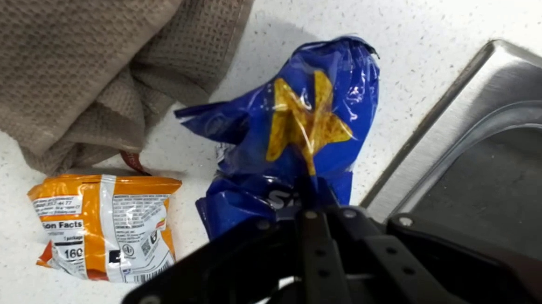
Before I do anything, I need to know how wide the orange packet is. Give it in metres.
About 0.100 metres.

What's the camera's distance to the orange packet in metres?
About 0.259 metres.

